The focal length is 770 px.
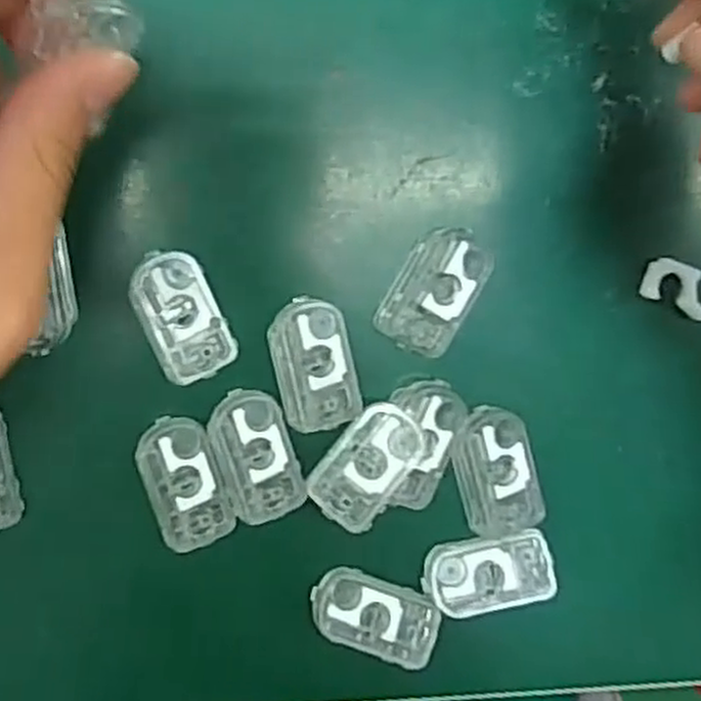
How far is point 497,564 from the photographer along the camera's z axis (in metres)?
0.243

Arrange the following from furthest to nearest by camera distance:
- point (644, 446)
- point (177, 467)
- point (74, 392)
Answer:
point (74, 392) → point (644, 446) → point (177, 467)

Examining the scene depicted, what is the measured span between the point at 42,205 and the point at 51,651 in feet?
0.697

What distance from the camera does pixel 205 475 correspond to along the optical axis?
0.726 feet

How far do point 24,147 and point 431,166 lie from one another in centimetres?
12.5

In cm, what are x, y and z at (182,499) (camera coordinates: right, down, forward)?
(-4.8, 4.2, 21.8)

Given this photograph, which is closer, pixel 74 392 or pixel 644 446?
pixel 644 446

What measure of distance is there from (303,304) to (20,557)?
15.7 cm

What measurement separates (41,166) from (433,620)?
175mm

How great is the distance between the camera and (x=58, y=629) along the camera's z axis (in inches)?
11.37

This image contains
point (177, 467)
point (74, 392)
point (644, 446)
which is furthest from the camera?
point (74, 392)

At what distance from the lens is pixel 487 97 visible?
22.3 cm

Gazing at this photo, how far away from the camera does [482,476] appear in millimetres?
235

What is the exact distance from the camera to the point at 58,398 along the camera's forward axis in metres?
0.284

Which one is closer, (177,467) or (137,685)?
(177,467)

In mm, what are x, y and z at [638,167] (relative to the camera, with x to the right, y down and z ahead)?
(80, -54, 235)

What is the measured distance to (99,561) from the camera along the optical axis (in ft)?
0.976

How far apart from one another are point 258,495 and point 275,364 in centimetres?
3.7

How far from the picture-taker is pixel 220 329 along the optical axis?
21.5 centimetres

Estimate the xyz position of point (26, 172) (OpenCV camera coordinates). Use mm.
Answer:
(-59, -32, 130)

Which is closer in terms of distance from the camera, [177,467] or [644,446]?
[177,467]

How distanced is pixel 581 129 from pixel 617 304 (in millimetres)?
53

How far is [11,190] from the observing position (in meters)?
0.129
